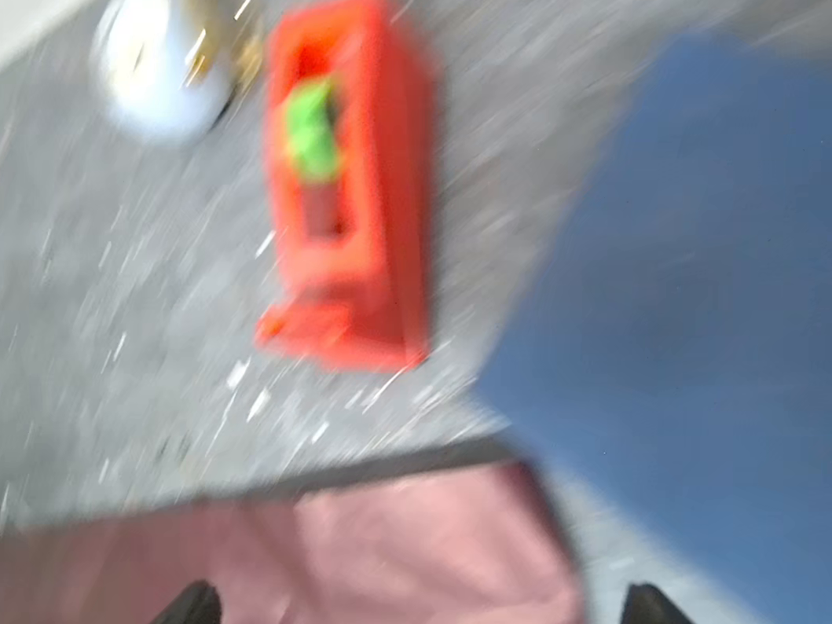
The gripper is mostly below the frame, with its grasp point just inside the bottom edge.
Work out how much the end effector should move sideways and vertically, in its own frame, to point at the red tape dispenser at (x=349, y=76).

It's 3.0 cm left and 6.7 cm up in the gripper's frame.

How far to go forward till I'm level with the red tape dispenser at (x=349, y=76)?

Around 18.2 cm forward.

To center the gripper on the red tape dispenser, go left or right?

Left.

